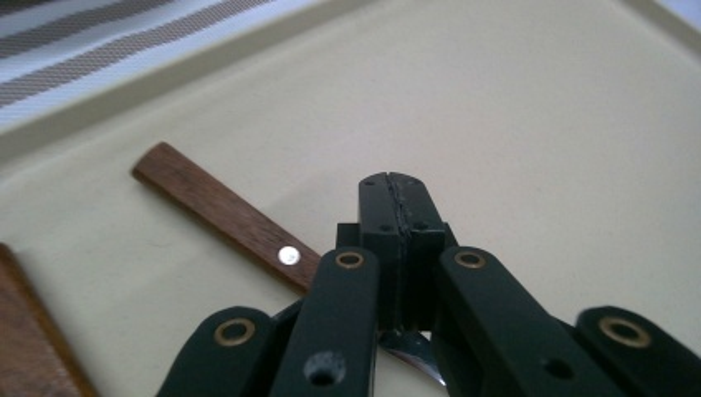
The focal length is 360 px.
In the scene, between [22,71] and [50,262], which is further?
[22,71]

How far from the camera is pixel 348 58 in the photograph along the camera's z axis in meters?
0.173

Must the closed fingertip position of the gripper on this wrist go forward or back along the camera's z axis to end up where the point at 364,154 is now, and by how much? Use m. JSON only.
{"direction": "forward", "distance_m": 0.039}

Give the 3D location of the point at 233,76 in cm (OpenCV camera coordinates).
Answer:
(-5.0, -5.2, 15.3)

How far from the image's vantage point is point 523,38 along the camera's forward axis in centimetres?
21.0

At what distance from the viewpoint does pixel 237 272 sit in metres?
0.120

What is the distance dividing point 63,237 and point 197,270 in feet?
0.141

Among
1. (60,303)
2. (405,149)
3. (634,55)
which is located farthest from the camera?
(634,55)

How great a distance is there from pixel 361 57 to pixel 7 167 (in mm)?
144

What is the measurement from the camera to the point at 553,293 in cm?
14.2

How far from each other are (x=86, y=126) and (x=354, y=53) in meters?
0.117

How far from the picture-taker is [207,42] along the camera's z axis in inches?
6.46

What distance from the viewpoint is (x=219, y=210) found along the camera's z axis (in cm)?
12.1

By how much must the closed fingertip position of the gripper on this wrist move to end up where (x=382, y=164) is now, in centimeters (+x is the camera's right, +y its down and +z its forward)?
(0.4, -1.6, 3.9)

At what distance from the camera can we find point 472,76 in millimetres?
186

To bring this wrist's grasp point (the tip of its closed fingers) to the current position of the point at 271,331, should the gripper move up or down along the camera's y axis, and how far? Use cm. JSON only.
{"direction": "down", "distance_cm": 2.0}

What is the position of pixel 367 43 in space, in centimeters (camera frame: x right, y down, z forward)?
(0.9, -7.8, 18.0)

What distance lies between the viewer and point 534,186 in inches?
6.43

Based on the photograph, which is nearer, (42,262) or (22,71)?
(42,262)

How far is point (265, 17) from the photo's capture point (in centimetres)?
17.9

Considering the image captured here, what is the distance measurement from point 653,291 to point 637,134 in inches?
3.51

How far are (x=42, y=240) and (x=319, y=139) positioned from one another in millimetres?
99

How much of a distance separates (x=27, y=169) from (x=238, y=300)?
0.275ft

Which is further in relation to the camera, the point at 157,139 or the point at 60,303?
the point at 157,139

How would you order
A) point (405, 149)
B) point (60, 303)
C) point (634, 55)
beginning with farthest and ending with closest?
point (634, 55) → point (405, 149) → point (60, 303)

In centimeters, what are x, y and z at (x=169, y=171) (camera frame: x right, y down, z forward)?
(-6.2, -0.9, 12.3)

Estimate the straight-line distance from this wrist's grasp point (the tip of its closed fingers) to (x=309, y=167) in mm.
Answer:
43
